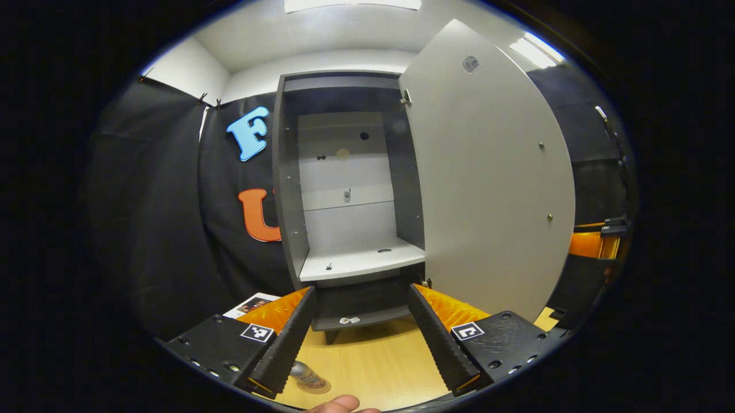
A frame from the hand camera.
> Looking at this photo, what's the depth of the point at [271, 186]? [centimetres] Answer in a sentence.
In this image, the depth of the point at [271, 186] is roughly 39.6 centimetres.
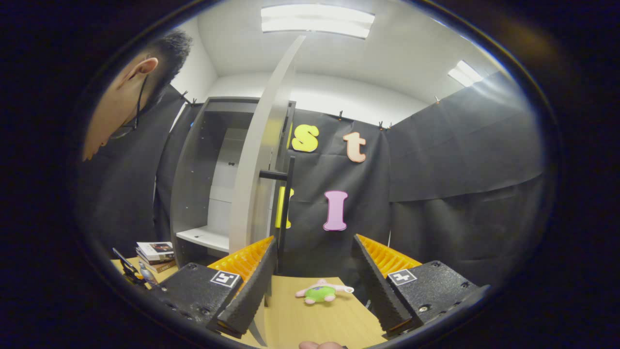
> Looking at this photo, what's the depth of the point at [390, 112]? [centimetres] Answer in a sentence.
In this image, the depth of the point at [390, 112] is roughly 144.1 centimetres.
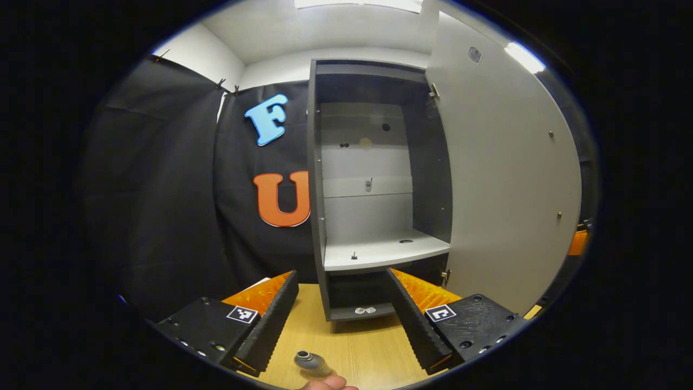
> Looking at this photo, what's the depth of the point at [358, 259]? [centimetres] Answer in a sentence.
In this image, the depth of the point at [358, 259] is roughly 19.3 centimetres.
